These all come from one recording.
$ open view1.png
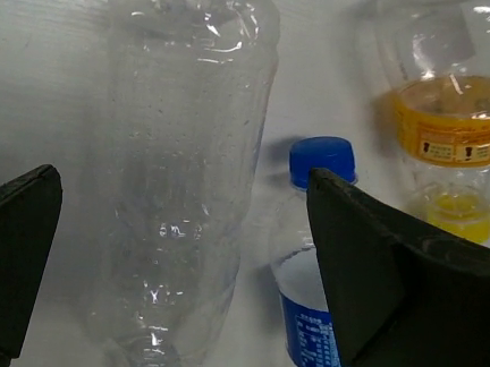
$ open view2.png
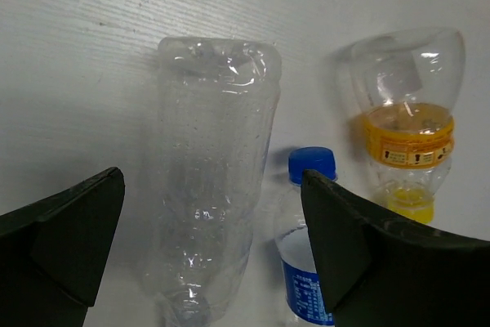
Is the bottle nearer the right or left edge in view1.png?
right
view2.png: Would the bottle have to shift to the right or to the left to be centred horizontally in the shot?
left
